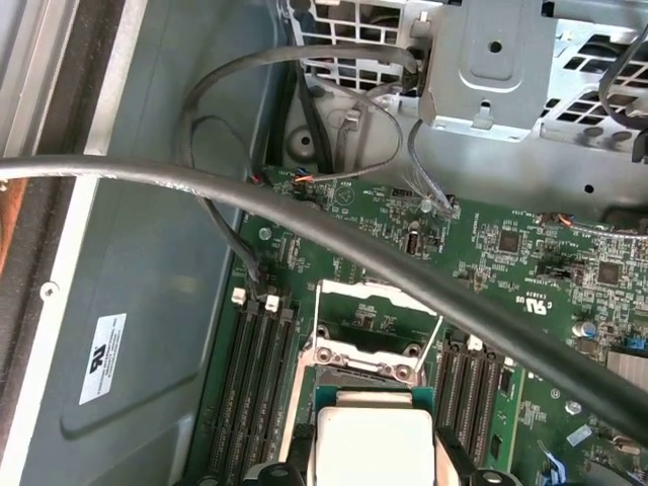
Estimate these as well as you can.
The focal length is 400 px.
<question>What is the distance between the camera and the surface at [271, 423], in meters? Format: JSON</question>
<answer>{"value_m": 0.235}</answer>
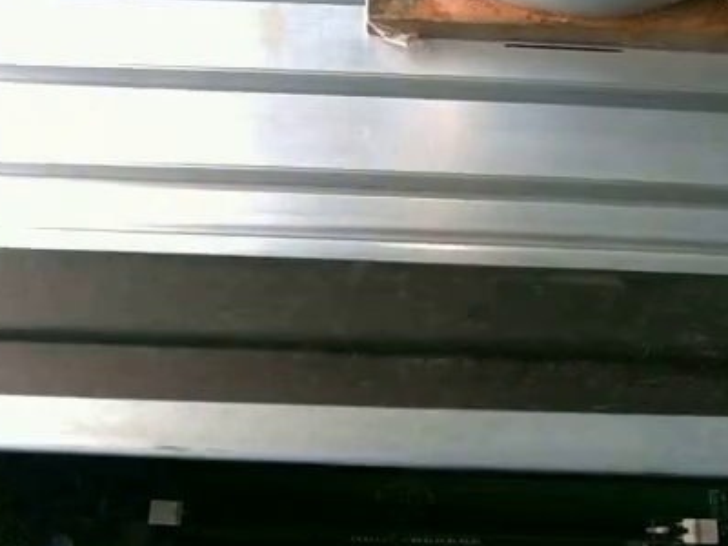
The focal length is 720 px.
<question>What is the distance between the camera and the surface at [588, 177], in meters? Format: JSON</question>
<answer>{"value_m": 0.259}</answer>
